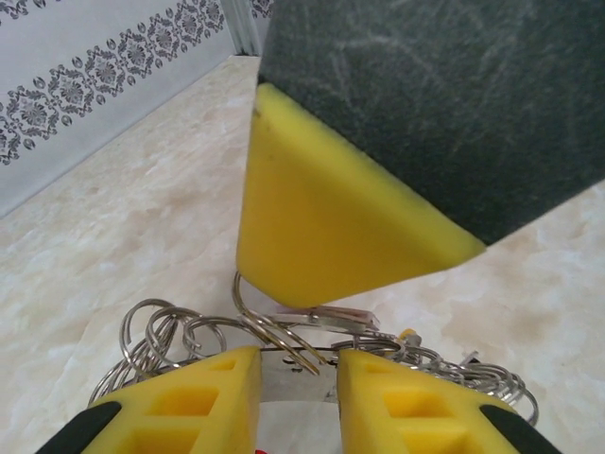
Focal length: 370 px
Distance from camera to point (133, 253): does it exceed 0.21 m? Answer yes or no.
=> yes
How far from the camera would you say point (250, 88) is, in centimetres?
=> 56.5 cm
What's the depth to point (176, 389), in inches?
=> 2.8 in
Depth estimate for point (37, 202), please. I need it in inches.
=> 18.3 in
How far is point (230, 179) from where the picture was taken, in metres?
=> 0.410 m
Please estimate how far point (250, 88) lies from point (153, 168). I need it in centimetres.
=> 20.5 cm
